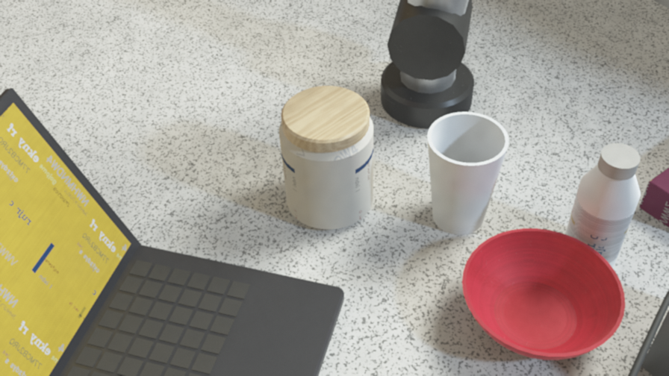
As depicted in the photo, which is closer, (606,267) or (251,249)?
(606,267)

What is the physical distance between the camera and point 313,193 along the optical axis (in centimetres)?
67.2

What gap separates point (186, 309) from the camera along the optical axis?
0.636 metres

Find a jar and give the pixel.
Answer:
(327, 157)

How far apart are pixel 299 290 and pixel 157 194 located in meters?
0.202

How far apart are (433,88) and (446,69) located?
41 mm

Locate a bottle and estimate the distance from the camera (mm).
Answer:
(606, 201), 600 mm

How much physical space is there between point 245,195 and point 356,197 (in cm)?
12.7

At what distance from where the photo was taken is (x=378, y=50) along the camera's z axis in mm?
917

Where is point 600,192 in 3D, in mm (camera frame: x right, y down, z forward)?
(216, 4, 601)

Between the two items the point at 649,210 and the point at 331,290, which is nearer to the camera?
the point at 331,290

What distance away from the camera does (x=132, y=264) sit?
67.5 cm

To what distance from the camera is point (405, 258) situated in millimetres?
684

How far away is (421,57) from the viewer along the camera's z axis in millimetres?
751

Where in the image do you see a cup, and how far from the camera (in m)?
(460,180), 0.640 m

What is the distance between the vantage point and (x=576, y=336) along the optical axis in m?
0.610

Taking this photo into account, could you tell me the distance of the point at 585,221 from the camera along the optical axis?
625mm

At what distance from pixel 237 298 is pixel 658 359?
0.345m

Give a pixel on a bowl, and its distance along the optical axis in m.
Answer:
(543,293), 0.646 m

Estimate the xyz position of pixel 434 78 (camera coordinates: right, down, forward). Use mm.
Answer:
(104, -113, 766)

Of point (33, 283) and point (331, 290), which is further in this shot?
point (331, 290)
